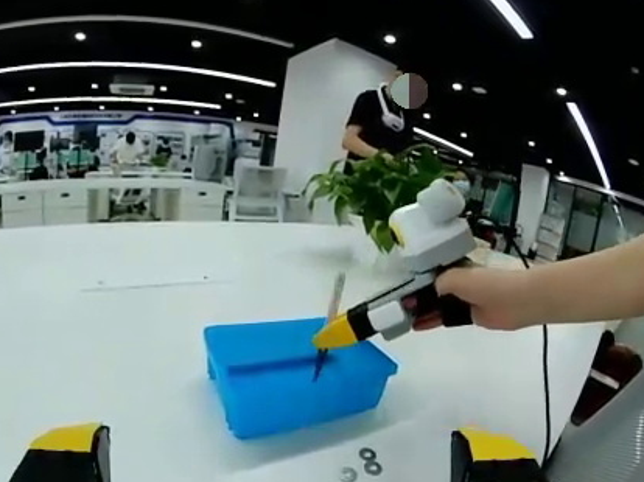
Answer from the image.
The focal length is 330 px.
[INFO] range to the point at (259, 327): 34.0 centimetres
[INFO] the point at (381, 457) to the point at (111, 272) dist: 56.1 centimetres
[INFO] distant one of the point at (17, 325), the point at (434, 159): the point at (434, 159)
